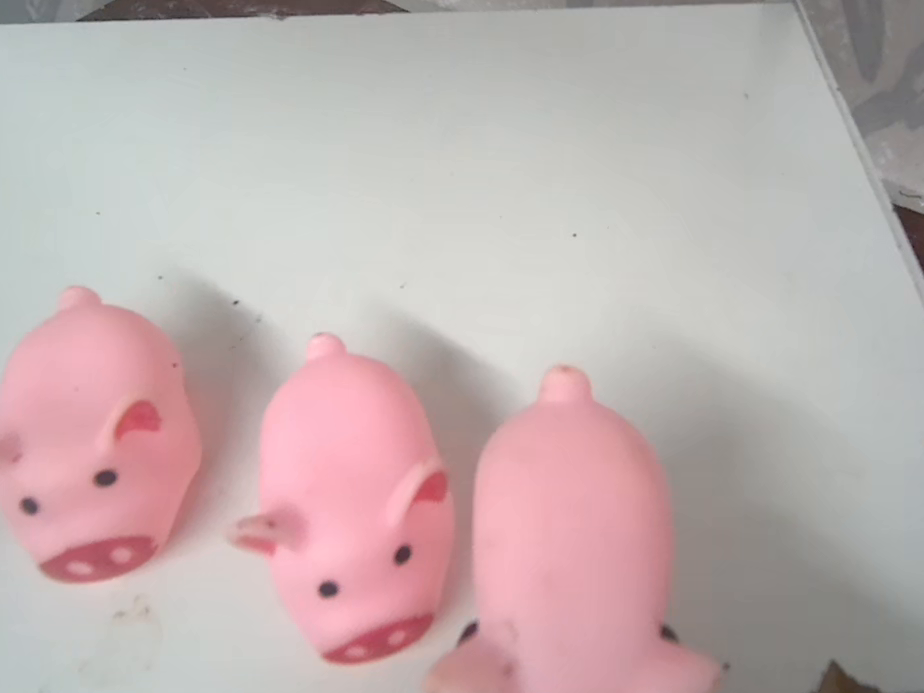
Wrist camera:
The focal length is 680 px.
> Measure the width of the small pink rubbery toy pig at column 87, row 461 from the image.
Approximately 39 mm.
